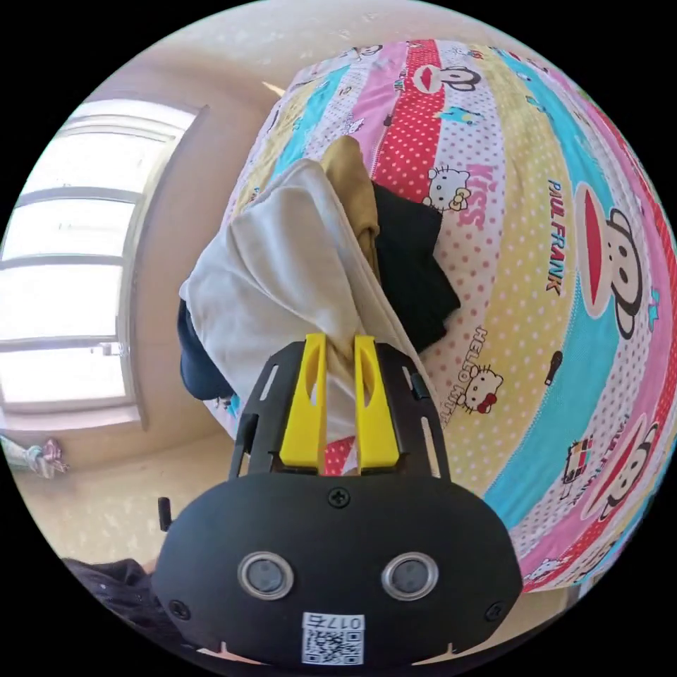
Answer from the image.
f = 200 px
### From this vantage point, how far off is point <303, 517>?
1.6 in.

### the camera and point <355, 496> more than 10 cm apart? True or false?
false

